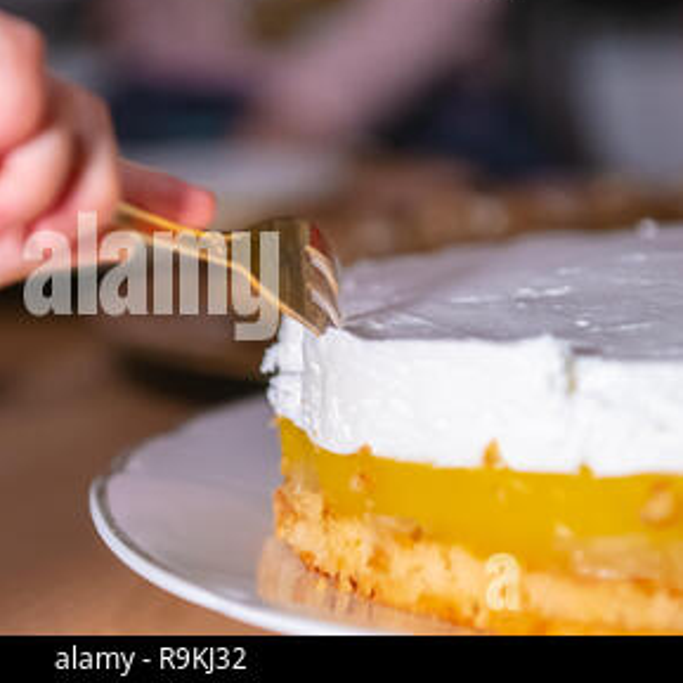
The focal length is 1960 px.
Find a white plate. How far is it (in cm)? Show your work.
Pixel: (223, 525)
Opposite edges: (124, 454), (445, 629)
Span in pixels = sqrt((445 - 124)^2 + (629 - 454)^2) = 366 px
Real span ≈ 10.2 cm
Distance from the camera = focal length * real span / span in pixels = 1960 * 10.2 / 366 = 54.6 cm
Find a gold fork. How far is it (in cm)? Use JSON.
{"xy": [242, 254], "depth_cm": 52.7}
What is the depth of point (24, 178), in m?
0.493
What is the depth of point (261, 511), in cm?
56.2
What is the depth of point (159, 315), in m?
0.777
